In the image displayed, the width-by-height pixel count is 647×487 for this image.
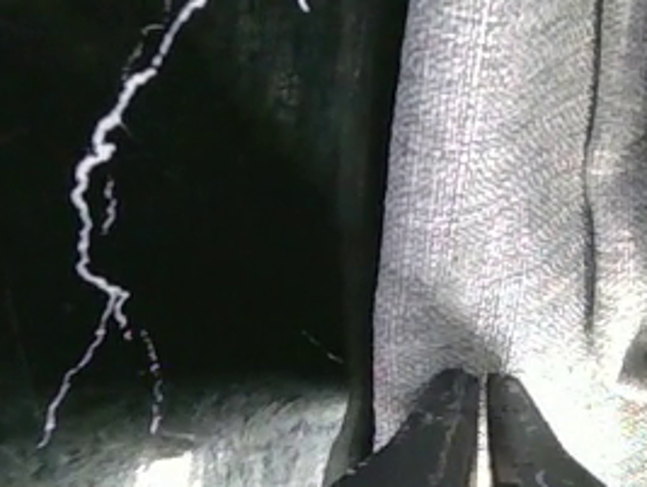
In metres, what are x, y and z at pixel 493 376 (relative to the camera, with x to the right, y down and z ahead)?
(0.025, 0.020, 0.140)

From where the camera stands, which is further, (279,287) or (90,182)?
(279,287)

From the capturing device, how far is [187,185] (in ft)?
0.357

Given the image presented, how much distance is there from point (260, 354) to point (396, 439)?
2.5cm

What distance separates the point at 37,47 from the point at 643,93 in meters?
0.078

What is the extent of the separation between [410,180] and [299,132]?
1.7 centimetres

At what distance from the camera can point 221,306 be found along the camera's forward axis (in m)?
0.120

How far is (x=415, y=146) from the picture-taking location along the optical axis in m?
0.119

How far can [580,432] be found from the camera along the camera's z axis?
0.165 meters

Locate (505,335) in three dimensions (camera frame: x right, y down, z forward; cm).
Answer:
(2.7, 1.4, 14.0)

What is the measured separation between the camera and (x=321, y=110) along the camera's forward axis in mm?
114

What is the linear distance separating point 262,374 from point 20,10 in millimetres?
57

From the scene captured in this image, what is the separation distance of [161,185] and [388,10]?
3.3 cm

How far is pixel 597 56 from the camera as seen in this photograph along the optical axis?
0.127 metres

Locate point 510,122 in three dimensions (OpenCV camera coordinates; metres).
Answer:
(0.024, -0.016, 0.120)

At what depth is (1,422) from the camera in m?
0.110

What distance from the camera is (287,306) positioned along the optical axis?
125 mm

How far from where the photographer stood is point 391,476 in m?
0.098

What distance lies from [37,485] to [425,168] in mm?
60

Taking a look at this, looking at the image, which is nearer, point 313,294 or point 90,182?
point 90,182
